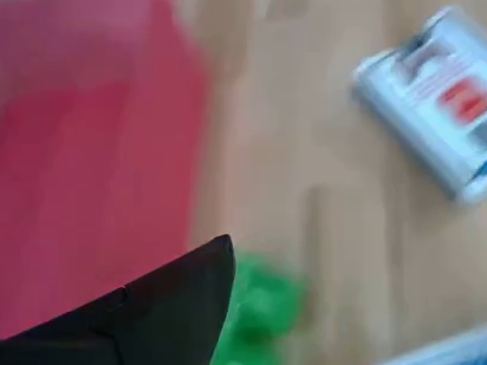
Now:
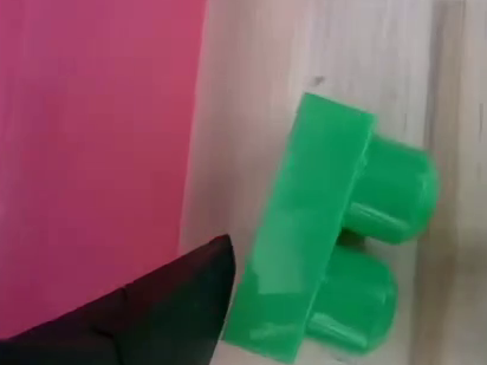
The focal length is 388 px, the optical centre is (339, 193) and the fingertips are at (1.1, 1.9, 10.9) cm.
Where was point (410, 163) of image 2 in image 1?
[277, 285]
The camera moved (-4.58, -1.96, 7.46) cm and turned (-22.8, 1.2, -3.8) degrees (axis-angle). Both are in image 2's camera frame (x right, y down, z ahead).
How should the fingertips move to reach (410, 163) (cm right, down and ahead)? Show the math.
Same point in image 1: (277, 285)
Lens distortion: small
With the camera's turn undone = (277, 285) rotated by (22.8, -1.2, 3.8) degrees = (269, 124)
Parallax in x = 269 - 410 = -141 px
Pixels from centre = 269 - 339 = -70 px
Depth = (focal length × move right - pixels from centre × move ahead) / parallax = (388 × (-4.58) - (-70) × 7.46) / (-141) = (-1777.04 - (-522.2)) / (-141) = -1254.84 / (-141) = 8.9 cm
Right of the camera = (x - centre x) × depth / focal length = (410 - 339) × 8.9 / 388 = 1.6 cm
Down from the camera = (y - centre y) × depth / focal length = (163 - 193) × 8.9 / 388 = -0.7 cm
From the fingertips = (right, down, depth) - fingertips = (1.6, -0.7, 8.9) - (1.1, 1.9, 10.9) = (0.5, -2.6, -2.0) cm
Would closing now pinch that exact spot? no
